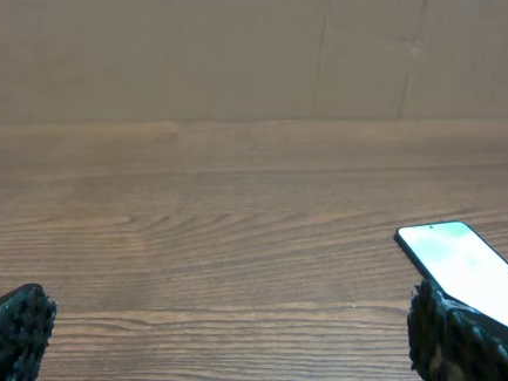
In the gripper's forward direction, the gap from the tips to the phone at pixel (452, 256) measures 20cm.
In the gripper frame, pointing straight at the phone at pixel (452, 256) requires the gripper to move down.
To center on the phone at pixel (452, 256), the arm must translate right.
